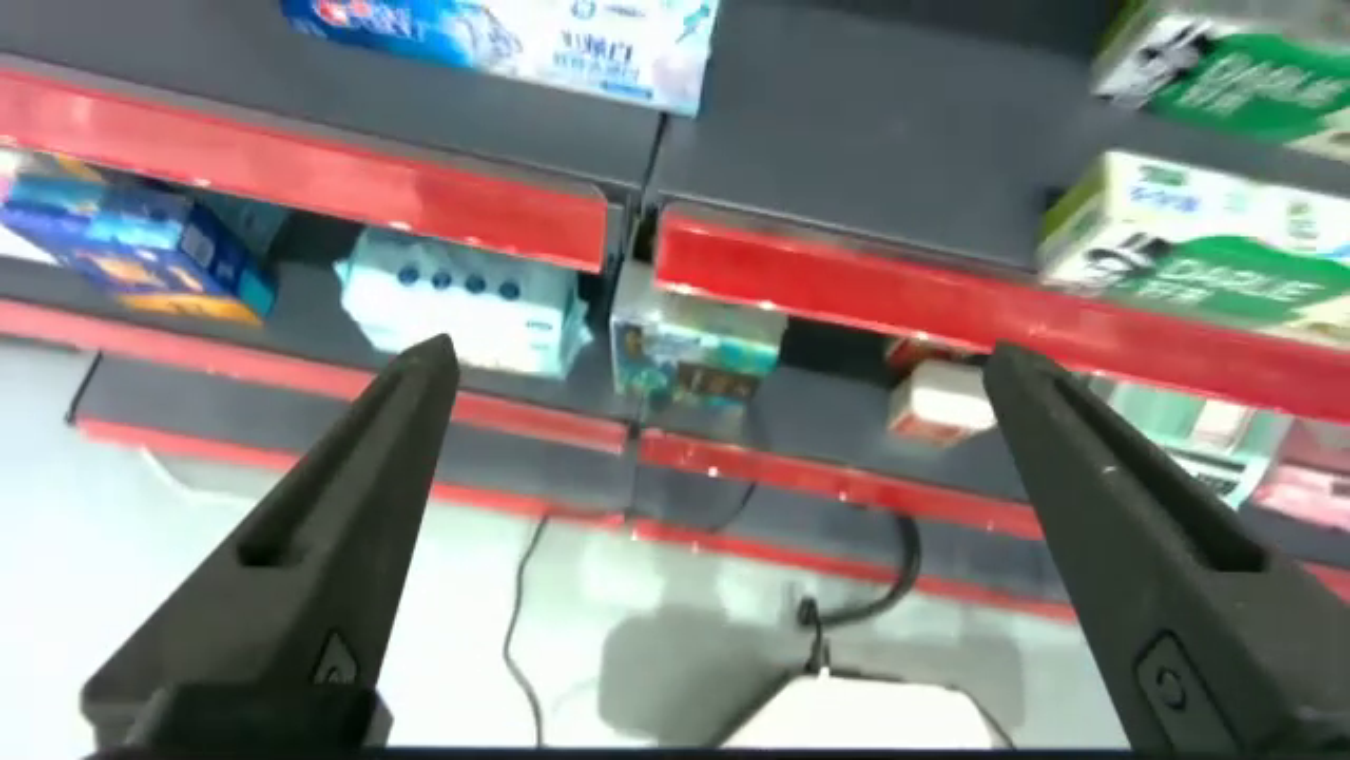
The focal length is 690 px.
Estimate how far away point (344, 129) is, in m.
0.31
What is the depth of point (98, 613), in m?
1.03
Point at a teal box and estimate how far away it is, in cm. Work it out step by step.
Pixel: (697, 347)
Opposite edges: (611, 320), (766, 375)
Size in pixels = √((766 − 611)² + (375 − 320)²) = 164 px
Real size ≈ 13.8 cm
Depth = focal length × real size ÷ size in pixels = 690 × 13.8 ÷ 164 = 58.1 cm
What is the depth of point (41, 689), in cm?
100.4
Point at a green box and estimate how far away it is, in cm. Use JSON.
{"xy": [1230, 64], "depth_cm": 31.6}
